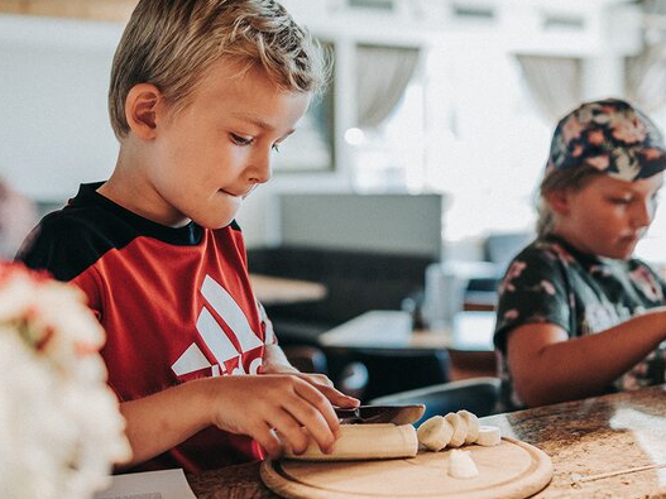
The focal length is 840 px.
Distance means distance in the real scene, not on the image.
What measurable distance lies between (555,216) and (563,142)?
0.16 meters

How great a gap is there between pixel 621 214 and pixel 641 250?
25.4 feet

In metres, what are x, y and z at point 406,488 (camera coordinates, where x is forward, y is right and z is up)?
(0.85, 0.07, -0.24)

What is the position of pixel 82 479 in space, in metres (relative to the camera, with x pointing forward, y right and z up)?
(0.51, -0.15, -0.14)

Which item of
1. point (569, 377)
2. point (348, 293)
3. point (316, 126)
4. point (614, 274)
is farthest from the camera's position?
point (316, 126)

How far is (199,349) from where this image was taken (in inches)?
45.8

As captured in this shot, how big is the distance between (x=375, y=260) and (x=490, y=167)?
3.10m

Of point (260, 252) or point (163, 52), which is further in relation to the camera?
point (260, 252)

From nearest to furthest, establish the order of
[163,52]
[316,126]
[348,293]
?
[163,52] < [348,293] < [316,126]

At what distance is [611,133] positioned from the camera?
1.72 metres

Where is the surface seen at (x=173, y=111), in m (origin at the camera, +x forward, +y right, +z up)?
(1.08, -0.20, 0.18)

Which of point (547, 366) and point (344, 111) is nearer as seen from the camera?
point (547, 366)

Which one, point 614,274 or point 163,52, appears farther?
point 614,274

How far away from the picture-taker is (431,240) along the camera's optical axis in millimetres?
5721

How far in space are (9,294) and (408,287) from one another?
5341mm

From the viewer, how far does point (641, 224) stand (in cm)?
168

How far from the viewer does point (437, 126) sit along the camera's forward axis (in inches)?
332

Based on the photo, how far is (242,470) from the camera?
101 cm

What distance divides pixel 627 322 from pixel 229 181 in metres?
0.75

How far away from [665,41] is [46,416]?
9.41 m

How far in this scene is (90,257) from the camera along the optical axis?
1.07m

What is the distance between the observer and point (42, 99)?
20.6 feet

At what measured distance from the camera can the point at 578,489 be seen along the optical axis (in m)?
0.88
